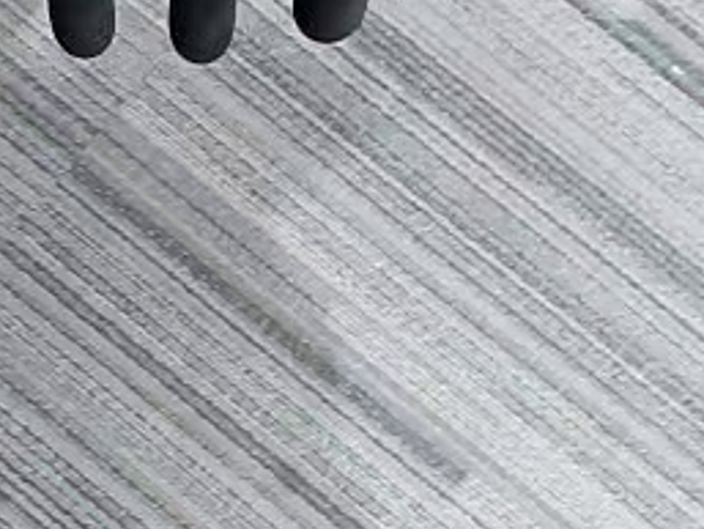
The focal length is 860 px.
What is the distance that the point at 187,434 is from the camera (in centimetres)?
52.6

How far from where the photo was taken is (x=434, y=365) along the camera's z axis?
0.583 metres

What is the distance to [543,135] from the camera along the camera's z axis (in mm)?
629

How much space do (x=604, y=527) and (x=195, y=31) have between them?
1.661 feet

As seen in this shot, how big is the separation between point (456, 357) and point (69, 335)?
249 mm

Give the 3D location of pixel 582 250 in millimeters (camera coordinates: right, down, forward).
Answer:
(146, -9, 625)

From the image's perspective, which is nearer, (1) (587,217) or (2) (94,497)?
(2) (94,497)

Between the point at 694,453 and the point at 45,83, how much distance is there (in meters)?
0.487

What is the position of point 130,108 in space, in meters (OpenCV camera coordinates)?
(-0.144, -0.103, 0.546)

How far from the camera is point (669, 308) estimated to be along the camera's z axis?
64.0 cm

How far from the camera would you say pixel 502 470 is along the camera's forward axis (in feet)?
1.930

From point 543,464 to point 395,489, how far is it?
9.8cm

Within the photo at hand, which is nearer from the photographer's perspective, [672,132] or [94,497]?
[94,497]

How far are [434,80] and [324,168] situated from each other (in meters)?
0.099

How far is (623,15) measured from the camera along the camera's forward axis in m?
0.659

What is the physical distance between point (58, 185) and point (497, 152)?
0.294 m

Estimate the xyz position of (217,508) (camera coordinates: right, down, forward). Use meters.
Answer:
(-0.082, 0.150, 0.526)

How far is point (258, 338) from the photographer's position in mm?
550

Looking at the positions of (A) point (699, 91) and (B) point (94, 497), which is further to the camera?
(A) point (699, 91)

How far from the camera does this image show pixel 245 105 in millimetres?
570

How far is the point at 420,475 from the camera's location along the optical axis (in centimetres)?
57.1
